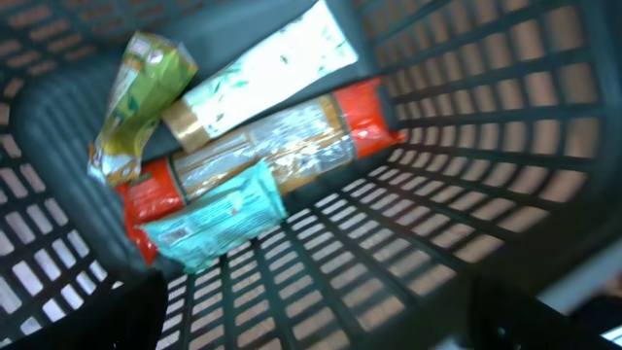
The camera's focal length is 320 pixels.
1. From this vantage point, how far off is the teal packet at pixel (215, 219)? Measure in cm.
about 30.1 centimetres
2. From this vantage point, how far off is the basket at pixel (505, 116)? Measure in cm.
about 24.5 centimetres
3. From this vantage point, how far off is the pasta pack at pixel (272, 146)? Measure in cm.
about 32.5 centimetres
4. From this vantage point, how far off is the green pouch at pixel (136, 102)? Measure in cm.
about 26.8 centimetres
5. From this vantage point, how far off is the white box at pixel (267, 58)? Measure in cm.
about 31.5 centimetres
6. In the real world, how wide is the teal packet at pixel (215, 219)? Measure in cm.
about 6.1 centimetres
